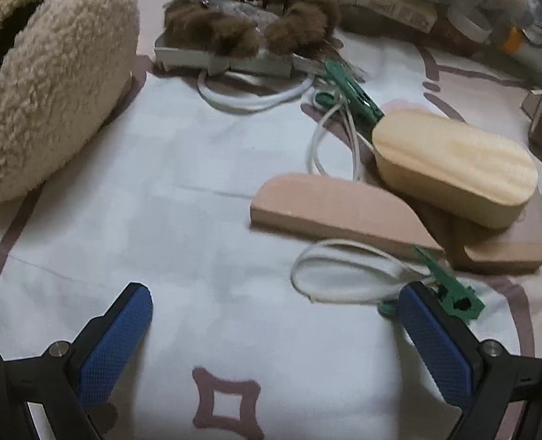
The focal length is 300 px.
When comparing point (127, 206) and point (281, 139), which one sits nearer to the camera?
point (127, 206)

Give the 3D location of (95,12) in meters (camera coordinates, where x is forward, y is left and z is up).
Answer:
(0.091, 0.080, 0.092)

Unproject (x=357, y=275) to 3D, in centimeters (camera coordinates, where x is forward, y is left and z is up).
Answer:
(12.2, -3.7, -2.4)

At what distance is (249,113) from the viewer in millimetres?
170

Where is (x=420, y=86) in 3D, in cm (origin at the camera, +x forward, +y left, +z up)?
(18.2, -11.1, 9.7)

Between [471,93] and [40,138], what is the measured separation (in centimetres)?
28.2

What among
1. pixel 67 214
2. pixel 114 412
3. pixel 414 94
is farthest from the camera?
pixel 414 94

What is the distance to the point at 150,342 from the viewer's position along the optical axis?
107 mm

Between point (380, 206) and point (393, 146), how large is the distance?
3.0cm

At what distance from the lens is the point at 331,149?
0.155 meters

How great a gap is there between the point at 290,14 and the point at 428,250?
0.516 ft

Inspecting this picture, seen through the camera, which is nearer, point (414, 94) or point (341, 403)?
point (341, 403)

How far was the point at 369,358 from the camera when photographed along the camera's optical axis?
0.104 meters

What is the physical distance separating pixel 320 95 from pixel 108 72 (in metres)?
0.127

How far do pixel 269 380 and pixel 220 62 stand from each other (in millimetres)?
192

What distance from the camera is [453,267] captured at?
12.2 centimetres

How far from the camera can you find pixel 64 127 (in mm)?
111

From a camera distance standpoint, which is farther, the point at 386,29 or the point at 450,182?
the point at 386,29

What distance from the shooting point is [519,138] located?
15.5 centimetres

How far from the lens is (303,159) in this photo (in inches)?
5.97

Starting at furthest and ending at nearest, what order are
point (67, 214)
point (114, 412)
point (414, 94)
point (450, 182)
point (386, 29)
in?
point (386, 29), point (414, 94), point (67, 214), point (450, 182), point (114, 412)

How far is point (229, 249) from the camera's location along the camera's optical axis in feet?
0.424
